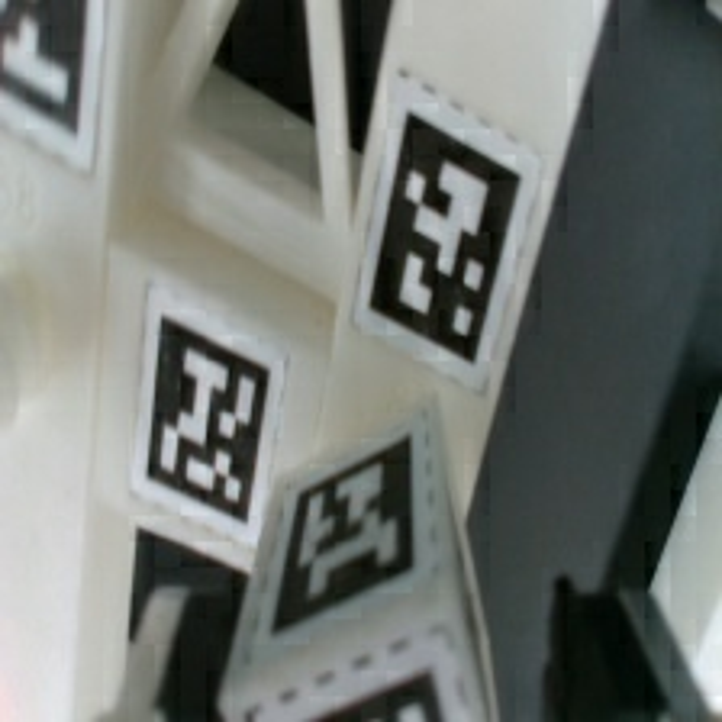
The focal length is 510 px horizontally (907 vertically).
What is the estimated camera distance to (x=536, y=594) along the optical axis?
22.0 centimetres

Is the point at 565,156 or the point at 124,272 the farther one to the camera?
the point at 565,156

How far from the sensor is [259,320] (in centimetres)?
12.3

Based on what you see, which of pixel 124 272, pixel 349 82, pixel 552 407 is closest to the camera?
pixel 124 272

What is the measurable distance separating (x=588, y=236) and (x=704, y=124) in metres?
0.042

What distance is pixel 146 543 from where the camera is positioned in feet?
0.719

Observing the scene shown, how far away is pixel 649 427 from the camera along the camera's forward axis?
0.200 m

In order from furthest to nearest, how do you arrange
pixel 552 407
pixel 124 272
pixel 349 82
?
pixel 552 407 > pixel 349 82 > pixel 124 272

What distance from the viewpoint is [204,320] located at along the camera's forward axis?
123mm

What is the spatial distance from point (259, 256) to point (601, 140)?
121 millimetres

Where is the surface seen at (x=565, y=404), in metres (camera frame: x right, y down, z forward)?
(0.078, 0.011, 0.199)

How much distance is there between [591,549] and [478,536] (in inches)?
1.85

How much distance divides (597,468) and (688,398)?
0.036 m

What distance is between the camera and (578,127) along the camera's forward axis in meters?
0.176

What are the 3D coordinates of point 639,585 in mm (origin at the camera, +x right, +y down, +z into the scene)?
(116, 55, 217)

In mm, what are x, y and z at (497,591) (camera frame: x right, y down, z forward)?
(57, 57, 220)

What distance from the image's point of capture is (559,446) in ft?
0.667

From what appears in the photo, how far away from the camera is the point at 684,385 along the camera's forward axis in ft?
0.642

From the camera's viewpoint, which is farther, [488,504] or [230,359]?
[488,504]

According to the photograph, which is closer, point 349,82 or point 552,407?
point 349,82

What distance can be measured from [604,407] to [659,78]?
70 millimetres

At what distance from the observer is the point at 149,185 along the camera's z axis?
0.416ft
